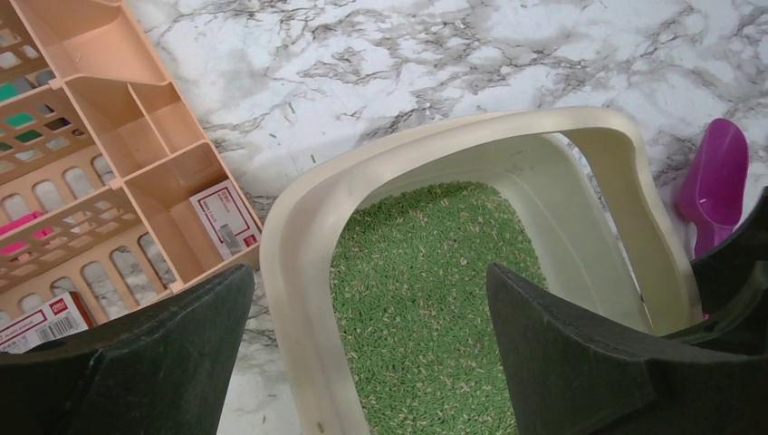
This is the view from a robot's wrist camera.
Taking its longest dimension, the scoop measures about 12.5 cm.
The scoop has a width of 6.5 cm.
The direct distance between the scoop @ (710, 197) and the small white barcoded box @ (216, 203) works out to 50.6 cm.
